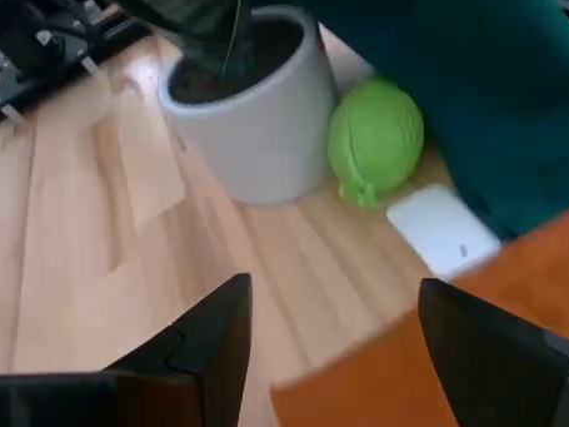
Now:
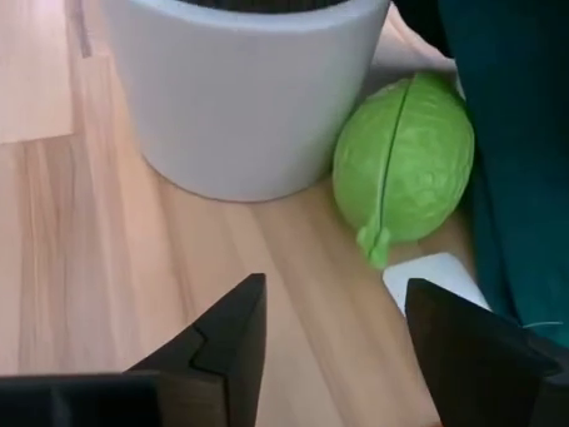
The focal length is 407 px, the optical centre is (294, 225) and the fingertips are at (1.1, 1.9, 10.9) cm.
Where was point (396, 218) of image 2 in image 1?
[372, 173]
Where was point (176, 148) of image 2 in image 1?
[238, 181]
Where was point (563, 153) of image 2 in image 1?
[465, 87]
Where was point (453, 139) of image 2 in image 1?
[391, 110]
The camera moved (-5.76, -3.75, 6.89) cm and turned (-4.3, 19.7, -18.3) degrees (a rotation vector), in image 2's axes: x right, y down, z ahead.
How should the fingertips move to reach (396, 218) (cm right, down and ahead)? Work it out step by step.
Match in image 1: (372, 173)
Lens distortion: small
Corrected for the turn = (372, 173) rotated by (4.3, -19.7, 18.3) degrees = (250, 148)
Disparity in x = 250 - 396 = -146 px
Pixels from centre = 250 - 294 = -44 px
Depth = (focal length × move right - pixels from centre × move ahead) / disparity = (407 × (-5.76) - (-44) × 6.89) / (-146) = (-2344.32 - (-303.16)) / (-146) = -2041.16 / (-146) = 14.0 cm
Right of the camera = (x - centre x) × depth / focal length = (396 - 294) × 14.0 / 407 = 3.5 cm
Down from the camera = (y - centre y) × depth / focal length = (218 - 225) × 14.0 / 407 = -0.2 cm
Offset = (right, down, depth) - fingertips = (3.5, -0.2, 14.0) - (1.1, 1.9, 10.9) = (2.4, -2.1, 3.1) cm
Between the fingers? no
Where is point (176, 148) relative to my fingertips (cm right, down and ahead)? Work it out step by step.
Match in image 1: (238, 181)
Lens distortion: small
Corrected for the turn = (238, 181) rotated by (4.3, -19.7, 18.3) degrees = (108, 102)
Disparity in x = 108 - 176 = -68 px
Pixels from centre = 108 - 294 = -186 px
Depth = (focal length × move right - pixels from centre × move ahead) / disparity = (407 × (-5.76) - (-186) × 6.89) / (-68) = (-2344.32 - (-1281.54)) / (-68) = -1062.78 / (-68) = 15.6 cm
Right of the camera = (x - centre x) × depth / focal length = (176 - 294) × 15.6 / 407 = -4.5 cm
Down from the camera = (y - centre y) × depth / focal length = (148 - 225) × 15.6 / 407 = -3.0 cm
Offset = (right, down, depth) - fingertips = (-4.5, -3.0, 15.6) - (1.1, 1.9, 10.9) = (-5.6, -4.9, 4.7) cm
Between the fingers? no
